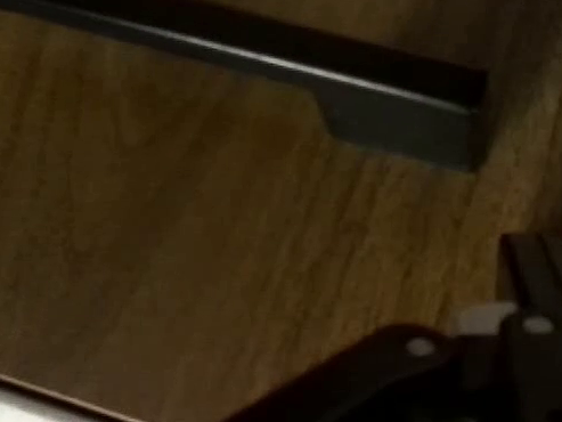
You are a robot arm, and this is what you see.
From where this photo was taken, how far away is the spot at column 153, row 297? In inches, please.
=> 7.8 inches
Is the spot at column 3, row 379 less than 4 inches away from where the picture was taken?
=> no
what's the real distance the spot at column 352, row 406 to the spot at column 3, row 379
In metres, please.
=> 0.117 metres
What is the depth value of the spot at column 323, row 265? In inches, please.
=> 7.6 inches
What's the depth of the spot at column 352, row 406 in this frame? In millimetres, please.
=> 105 millimetres
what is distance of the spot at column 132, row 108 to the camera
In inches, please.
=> 8.4 inches
